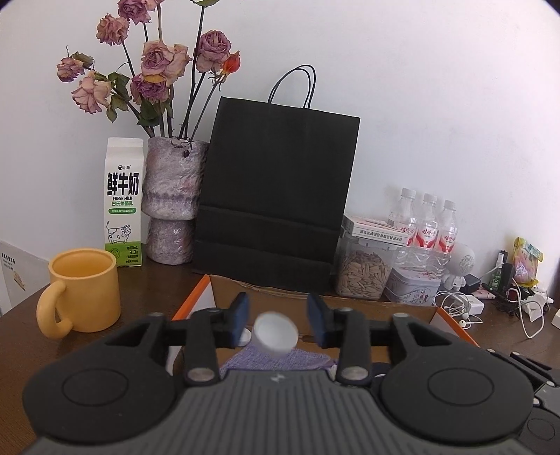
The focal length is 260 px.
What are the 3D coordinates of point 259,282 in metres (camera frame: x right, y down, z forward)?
(-0.035, 0.090, 0.472)

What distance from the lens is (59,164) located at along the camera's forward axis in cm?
52.7

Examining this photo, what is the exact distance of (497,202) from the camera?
1.778 ft

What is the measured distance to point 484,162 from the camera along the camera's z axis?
51.9 cm

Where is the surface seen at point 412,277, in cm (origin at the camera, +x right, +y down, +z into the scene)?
(26.0, 8.4, 45.7)

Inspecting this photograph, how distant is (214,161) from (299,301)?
0.274 metres

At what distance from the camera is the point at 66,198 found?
550 mm

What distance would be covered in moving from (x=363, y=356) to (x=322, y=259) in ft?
1.300

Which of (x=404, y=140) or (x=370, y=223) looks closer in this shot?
(x=370, y=223)

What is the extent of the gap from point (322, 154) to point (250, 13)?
16.07 inches

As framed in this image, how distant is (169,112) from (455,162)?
640 mm

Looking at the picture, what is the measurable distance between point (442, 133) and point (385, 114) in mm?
160

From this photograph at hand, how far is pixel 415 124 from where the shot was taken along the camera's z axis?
0.506 metres

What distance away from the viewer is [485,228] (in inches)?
22.01

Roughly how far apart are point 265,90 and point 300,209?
0.275m

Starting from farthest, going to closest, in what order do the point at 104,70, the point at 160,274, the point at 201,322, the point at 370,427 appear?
the point at 104,70 > the point at 160,274 > the point at 201,322 > the point at 370,427

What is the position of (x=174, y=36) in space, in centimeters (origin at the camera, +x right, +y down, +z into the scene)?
(-24.9, -47.1, 45.6)

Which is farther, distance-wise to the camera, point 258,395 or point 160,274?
point 160,274

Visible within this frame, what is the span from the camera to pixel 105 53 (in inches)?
17.97

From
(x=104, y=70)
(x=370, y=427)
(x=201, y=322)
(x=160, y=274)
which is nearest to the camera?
(x=370, y=427)

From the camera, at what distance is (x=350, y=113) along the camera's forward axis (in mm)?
506

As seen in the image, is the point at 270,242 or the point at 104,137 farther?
the point at 104,137

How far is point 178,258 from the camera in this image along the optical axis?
0.480 m
